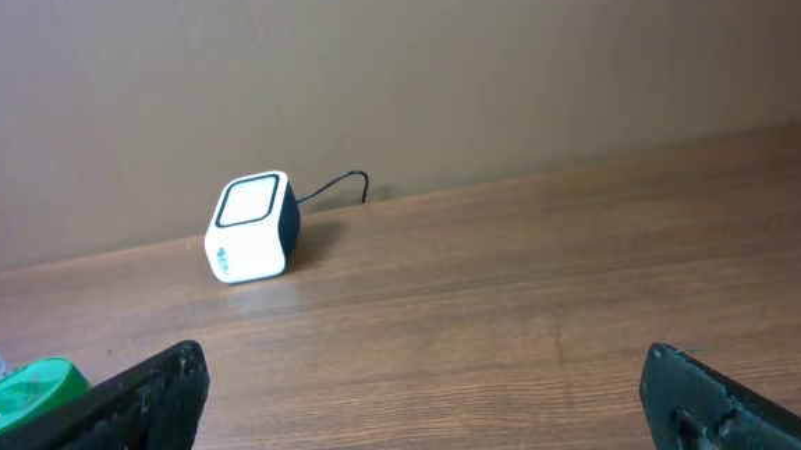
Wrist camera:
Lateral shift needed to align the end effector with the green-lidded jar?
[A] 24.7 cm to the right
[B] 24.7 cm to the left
B
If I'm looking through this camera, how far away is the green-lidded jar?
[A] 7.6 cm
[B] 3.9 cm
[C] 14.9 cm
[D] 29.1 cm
D
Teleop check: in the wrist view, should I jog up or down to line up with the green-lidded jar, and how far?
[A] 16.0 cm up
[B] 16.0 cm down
B
